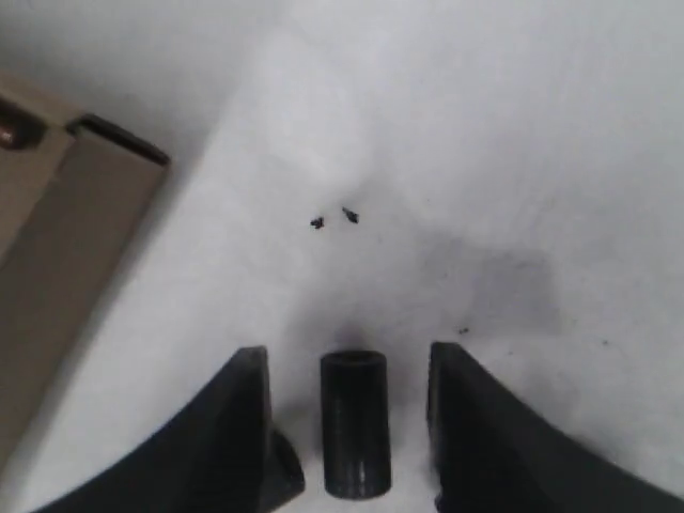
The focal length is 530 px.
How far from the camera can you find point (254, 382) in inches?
3.92

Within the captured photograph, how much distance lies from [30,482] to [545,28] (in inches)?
8.59

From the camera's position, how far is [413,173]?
0.17 m

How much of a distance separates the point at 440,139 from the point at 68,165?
10.7 cm

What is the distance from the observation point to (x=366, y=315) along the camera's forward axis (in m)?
0.17

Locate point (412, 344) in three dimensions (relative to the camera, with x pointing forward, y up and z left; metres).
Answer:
(0.167, -0.035, -0.022)

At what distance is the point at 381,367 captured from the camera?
0.15 meters

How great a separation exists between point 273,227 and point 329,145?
0.105 ft

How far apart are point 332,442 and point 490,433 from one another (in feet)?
0.27

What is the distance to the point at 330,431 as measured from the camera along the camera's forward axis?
15.1cm

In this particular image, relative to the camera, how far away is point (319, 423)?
0.548 ft

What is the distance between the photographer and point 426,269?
0.551 feet

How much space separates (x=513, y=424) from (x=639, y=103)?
130 mm

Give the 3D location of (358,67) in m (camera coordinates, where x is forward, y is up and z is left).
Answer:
(0.171, 0.054, -0.005)

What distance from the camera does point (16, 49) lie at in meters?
0.17

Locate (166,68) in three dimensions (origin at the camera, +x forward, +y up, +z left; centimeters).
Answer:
(17.3, 5.4, 5.7)

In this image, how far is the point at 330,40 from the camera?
172 millimetres

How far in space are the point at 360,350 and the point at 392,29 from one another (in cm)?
10.4
